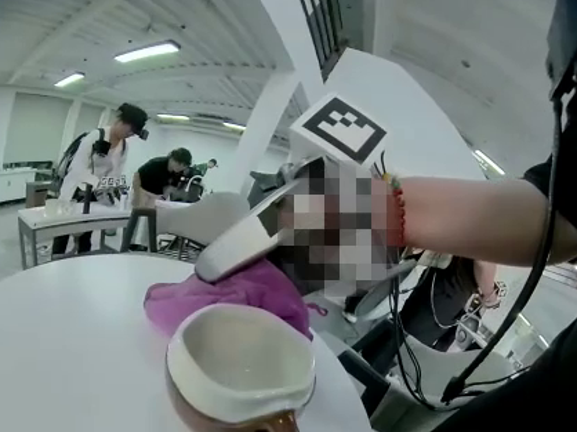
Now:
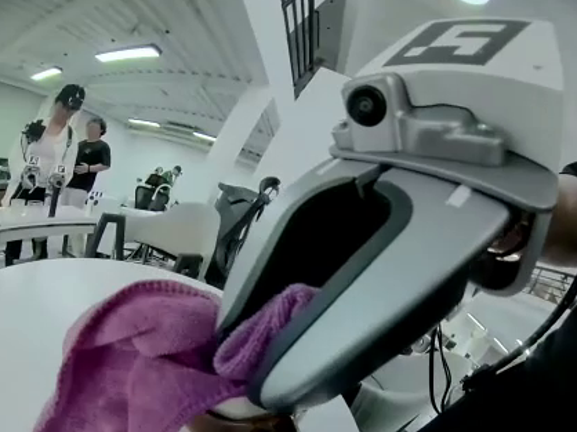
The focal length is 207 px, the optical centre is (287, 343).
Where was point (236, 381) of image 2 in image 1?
moved
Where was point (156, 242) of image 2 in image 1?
[189, 233]
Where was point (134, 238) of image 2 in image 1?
[167, 230]
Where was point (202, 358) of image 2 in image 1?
moved
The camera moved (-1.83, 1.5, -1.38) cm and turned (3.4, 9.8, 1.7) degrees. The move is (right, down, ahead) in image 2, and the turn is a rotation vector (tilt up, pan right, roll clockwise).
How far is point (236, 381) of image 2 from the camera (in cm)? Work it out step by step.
In image 1: it moved, so can't triangulate
Depth by eye ≈ 7.5 cm
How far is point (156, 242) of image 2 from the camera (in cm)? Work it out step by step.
In image 1: (189, 233)
Lens distortion: too large to triangulate
Depth by eye ≈ 84.8 cm
